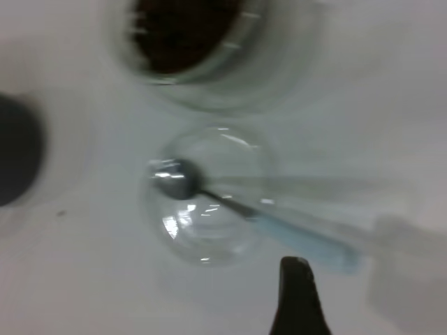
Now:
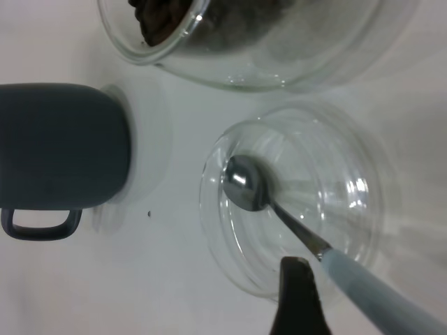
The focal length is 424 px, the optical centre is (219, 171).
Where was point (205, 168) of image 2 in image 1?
[136, 170]
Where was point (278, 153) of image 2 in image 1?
[207, 157]
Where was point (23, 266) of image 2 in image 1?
out of view
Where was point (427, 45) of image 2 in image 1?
[313, 95]
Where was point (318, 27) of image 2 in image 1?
[246, 74]
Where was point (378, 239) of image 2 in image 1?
[280, 212]
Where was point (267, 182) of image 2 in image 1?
[198, 178]
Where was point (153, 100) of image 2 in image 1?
[76, 111]
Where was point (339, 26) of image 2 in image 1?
[259, 76]
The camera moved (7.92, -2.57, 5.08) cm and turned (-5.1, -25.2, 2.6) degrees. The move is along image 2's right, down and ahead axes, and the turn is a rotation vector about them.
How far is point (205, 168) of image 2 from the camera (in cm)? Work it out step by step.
Same point in image 1: (136, 170)
Lens distortion: small
Corrected for the turn = (136, 170) rotated by (5.1, 25.2, -2.6) degrees = (325, 131)
Parallax in x = 325 - 205 = 120 px
Pixels from centre = 325 - 219 = 106 px
Depth = (focal length * move right - pixels from centre * move ahead) / parallax = (424 * 7.92 - 106 * 5.08) / 120 = (3358.08 - 538.48) / 120 = 2819.6 / 120 = 23.5 cm
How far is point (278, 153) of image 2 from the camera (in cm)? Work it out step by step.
Same point in image 1: (207, 157)
Lens distortion: small
Corrected for the turn = (207, 157) rotated by (5.1, 25.2, -2.6) degrees = (403, 111)
Parallax in x = 403 - 278 = 125 px
Pixels from centre = 403 - 219 = 184 px
Depth = (focal length * move right - pixels from centre * move ahead) / parallax = (424 * 7.92 - 184 * 5.08) / 125 = (3358.08 - 934.72) / 125 = 2423.36 / 125 = 19.4 cm
